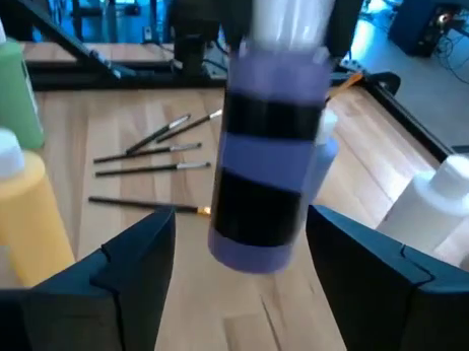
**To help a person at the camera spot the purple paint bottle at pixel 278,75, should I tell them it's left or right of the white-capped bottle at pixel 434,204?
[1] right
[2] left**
2

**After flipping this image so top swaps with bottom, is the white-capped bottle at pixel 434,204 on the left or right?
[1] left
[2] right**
2

